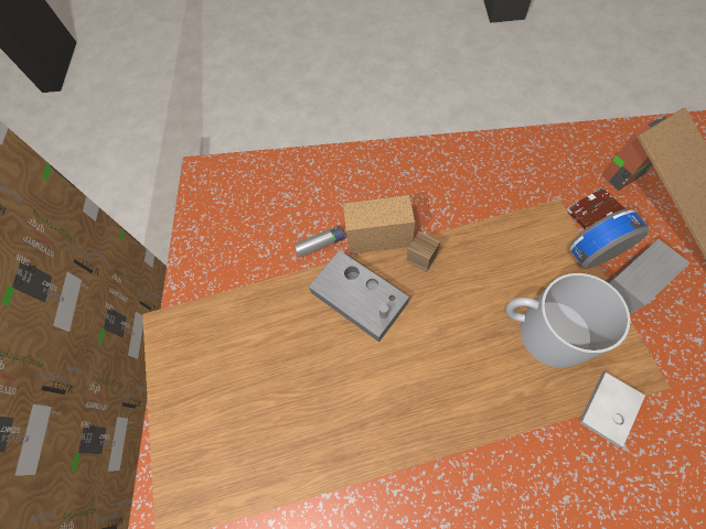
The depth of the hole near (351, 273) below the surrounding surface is 2.0 centimeters.
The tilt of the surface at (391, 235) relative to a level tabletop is 90 deg.
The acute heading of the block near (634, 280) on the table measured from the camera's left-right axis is 38 deg.
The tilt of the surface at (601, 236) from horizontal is 41 deg.
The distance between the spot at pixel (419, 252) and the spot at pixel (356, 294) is 9.8 centimeters.
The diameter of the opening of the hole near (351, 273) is 2.0 centimeters.
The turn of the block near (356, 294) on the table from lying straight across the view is 38 deg.
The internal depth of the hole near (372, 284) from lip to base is 0.7 centimeters.
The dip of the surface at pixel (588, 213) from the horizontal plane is 0 deg.
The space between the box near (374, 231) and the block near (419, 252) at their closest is 0.5 centimeters.
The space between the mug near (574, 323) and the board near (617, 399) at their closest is 2.4 centimeters.
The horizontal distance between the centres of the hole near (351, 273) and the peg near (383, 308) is 7.1 centimeters.
